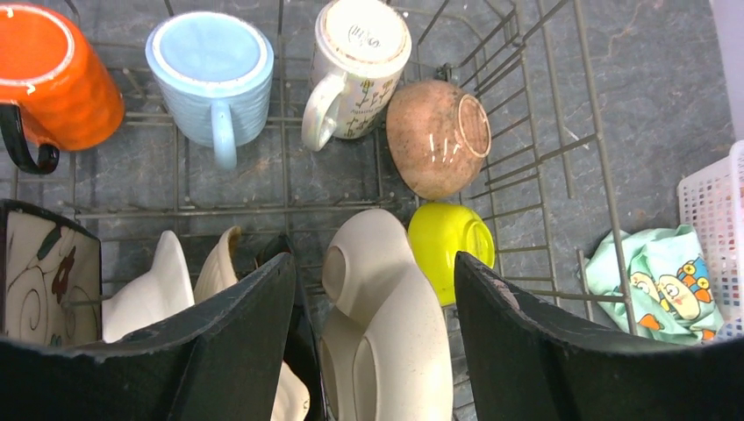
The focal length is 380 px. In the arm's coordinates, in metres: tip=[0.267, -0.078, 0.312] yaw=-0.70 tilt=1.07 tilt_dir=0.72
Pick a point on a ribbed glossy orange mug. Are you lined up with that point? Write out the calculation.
Ribbed glossy orange mug: pixel (60, 96)
Going straight down, the gripper lands at: (303, 269)
Gap right in the image ≈ -0.199 m
Gap up in the image ≈ 0.129 m
Image right, in the arm's axes = (cos(yaw), sin(yaw)) = (cos(-0.70), sin(-0.70)) = (0.765, -0.644)
Image up, in the arm's axes = (-sin(yaw), cos(yaw)) = (0.644, 0.765)
Move = gap right × image right + gap up × image up = -0.199 × (0.765, -0.644) + 0.129 × (0.644, 0.765) = (-0.069, 0.227) m
Target = tip + move = (0.267, -0.078) + (-0.069, 0.227) = (0.198, 0.149) m
Distance to move = √((-0.069)² + 0.227²) = 0.237 m
Lined up (within 0.02 m)? 0.237 ≥ 0.02, so no
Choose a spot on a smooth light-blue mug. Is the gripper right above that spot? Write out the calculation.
Smooth light-blue mug: pixel (208, 50)
Going straight down, the gripper lands at: (303, 269)
Gap right in the image ≈ -0.097 m
Gap up in the image ≈ 0.184 m
Image right, in the arm's axes = (cos(yaw), sin(yaw)) = (cos(-0.70), sin(-0.70)) = (0.765, -0.644)
Image up, in the arm's axes = (-sin(yaw), cos(yaw)) = (0.644, 0.765)
Move = gap right × image right + gap up × image up = -0.097 × (0.765, -0.644) + 0.184 × (0.644, 0.765) = (0.044, 0.203) m
Target = tip + move = (0.267, -0.078) + (0.044, 0.203) = (0.311, 0.125) m
Distance to move = √(0.044² + 0.203²) = 0.208 m
Lined up (within 0.02 m)? 0.208 ≥ 0.02, so no
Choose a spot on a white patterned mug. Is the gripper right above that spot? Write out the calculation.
White patterned mug: pixel (362, 35)
Going straight down, the gripper lands at: (303, 269)
Gap right in the image ≈ 0.030 m
Gap up in the image ≈ 0.196 m
Image right, in the arm's axes = (cos(yaw), sin(yaw)) = (cos(-0.70), sin(-0.70)) = (0.765, -0.644)
Image up, in the arm's axes = (-sin(yaw), cos(yaw)) = (0.644, 0.765)
Move = gap right × image right + gap up × image up = 0.030 × (0.765, -0.644) + 0.196 × (0.644, 0.765) = (0.149, 0.131) m
Target = tip + move = (0.267, -0.078) + (0.149, 0.131) = (0.416, 0.053) m
Distance to move = √(0.149² + 0.131²) = 0.198 m
Lined up (within 0.02 m)? 0.198 ≥ 0.02, so no
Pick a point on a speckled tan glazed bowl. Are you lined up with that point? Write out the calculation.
Speckled tan glazed bowl: pixel (438, 129)
Going straight down, the gripper lands at: (303, 269)
Gap right in the image ≈ 0.109 m
Gap up in the image ≈ 0.130 m
Image right, in the arm's axes = (cos(yaw), sin(yaw)) = (cos(-0.70), sin(-0.70)) = (0.765, -0.644)
Image up, in the arm's axes = (-sin(yaw), cos(yaw)) = (0.644, 0.765)
Move = gap right × image right + gap up × image up = 0.109 × (0.765, -0.644) + 0.130 × (0.644, 0.765) = (0.167, 0.029) m
Target = tip + move = (0.267, -0.078) + (0.167, 0.029) = (0.434, -0.049) m
Distance to move = √(0.167² + 0.029²) = 0.169 m
Lined up (within 0.02 m)? 0.169 ≥ 0.02, so no
